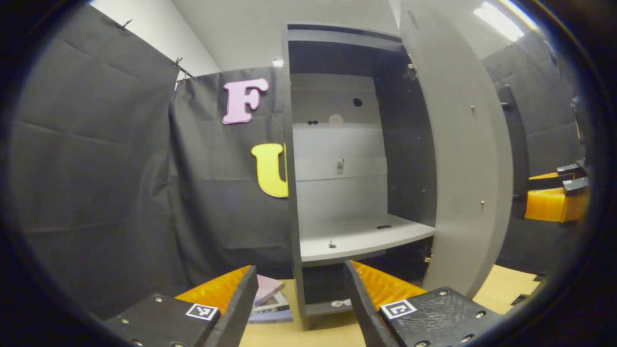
Prompt: What is the depth value of the shelf located at (360, 236)? (Unit: centimeters) A rough figure will do. Digits only.
Response: 51

Prompt: which of the point at (243, 71) and the point at (186, 122) does the camera see from farther away
Response: point at (243, 71)

Prompt: how far away is the point at (267, 140) from the camera in this shot
(Unit: centimeters) A rough figure will do. Digits only.
Response: 104

